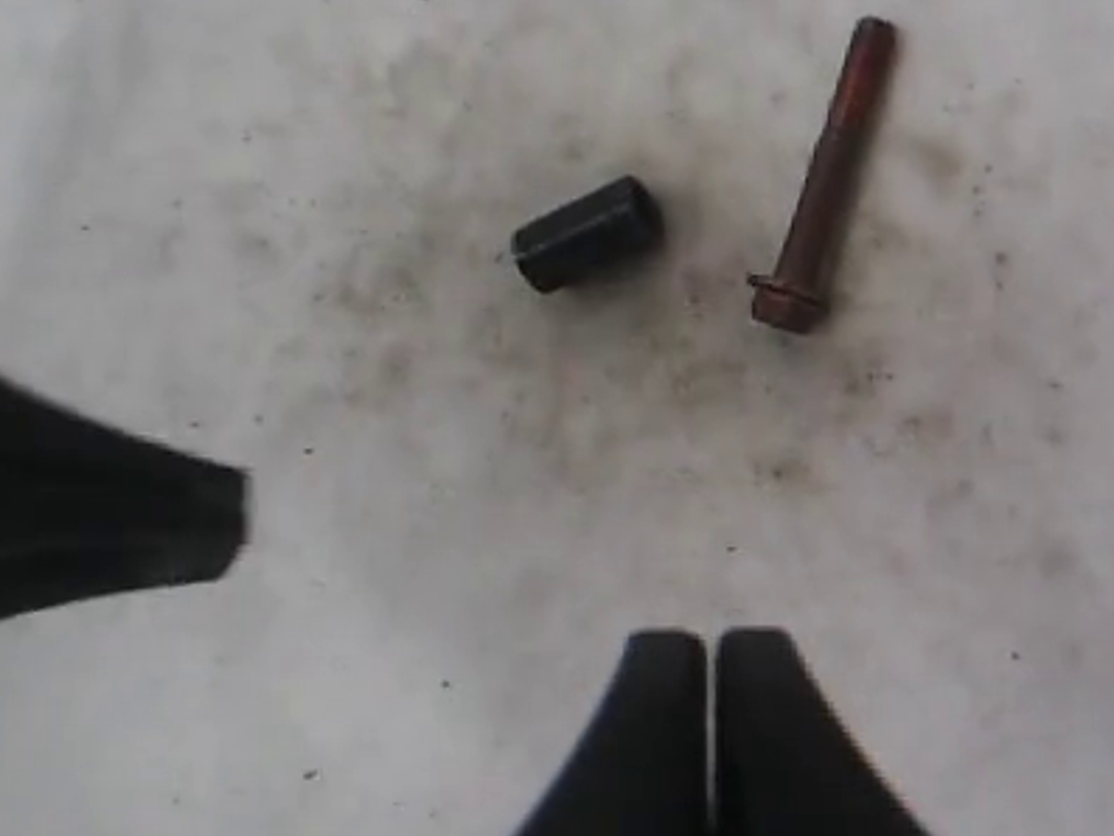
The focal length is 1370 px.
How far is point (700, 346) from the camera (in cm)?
33.7
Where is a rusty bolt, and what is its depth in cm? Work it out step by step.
Location: (792, 298)
Endpoints: (779, 326), (861, 20)
Apparent size = √((861 − 779)² + (326 − 20)²) = 317 px
True size ≈ 7.4 cm
Distance = focal length × true size / apparent size = 1370 × 7.4 / 317 = 32.0 cm
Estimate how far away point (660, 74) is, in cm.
34.7
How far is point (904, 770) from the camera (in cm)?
30.8
